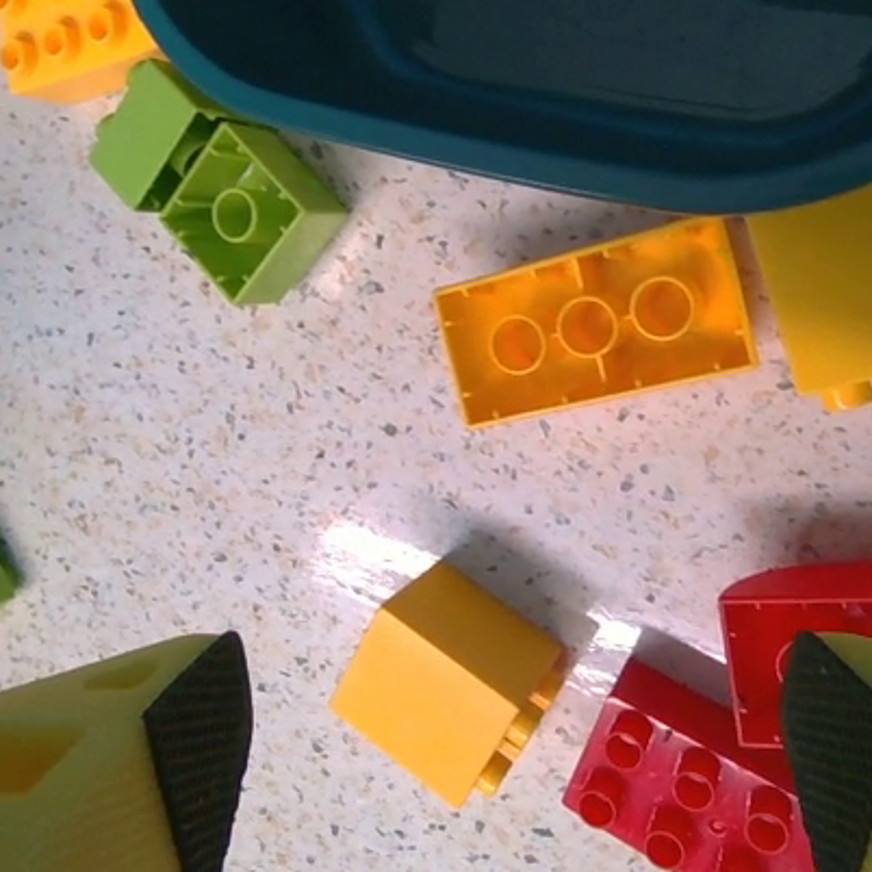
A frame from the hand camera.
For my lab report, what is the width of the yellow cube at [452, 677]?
around 4.2 cm
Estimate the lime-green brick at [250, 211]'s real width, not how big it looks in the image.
around 3.7 cm
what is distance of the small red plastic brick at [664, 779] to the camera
around 18.3 cm
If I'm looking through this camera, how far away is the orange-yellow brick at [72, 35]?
around 21.7 cm
